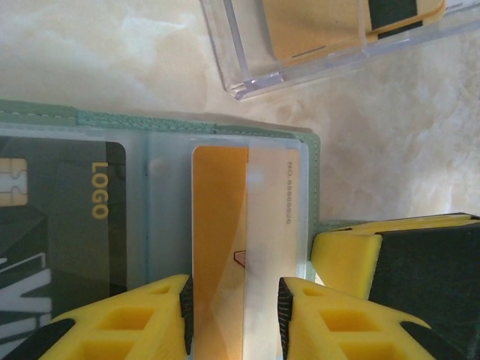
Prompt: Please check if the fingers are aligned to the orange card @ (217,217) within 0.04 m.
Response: yes

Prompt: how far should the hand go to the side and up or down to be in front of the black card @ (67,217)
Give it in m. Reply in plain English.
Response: To line the gripper up with the black card @ (67,217), it should move 0.043 m left and 0.031 m up.

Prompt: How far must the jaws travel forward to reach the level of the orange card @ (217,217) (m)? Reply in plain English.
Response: For the fingertips to be even with the orange card @ (217,217), the arm must advance 0.009 m.

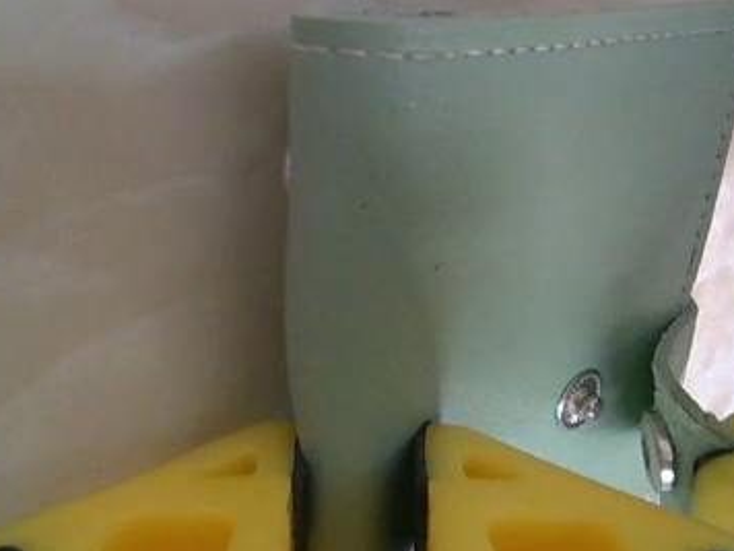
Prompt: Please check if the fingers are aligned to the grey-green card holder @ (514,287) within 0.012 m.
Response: no

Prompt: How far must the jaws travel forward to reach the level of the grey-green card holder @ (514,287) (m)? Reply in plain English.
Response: For the fingertips to be even with the grey-green card holder @ (514,287), the arm must advance 0.006 m.

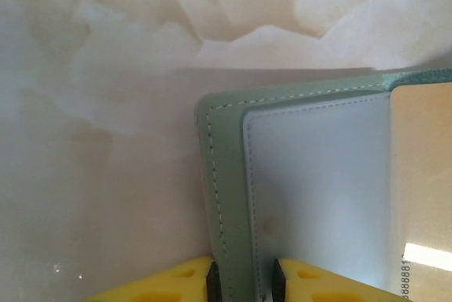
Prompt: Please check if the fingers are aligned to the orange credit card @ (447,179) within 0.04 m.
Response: no

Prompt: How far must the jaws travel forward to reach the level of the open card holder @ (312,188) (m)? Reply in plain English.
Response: For the fingertips to be even with the open card holder @ (312,188), the arm must advance 0.013 m.

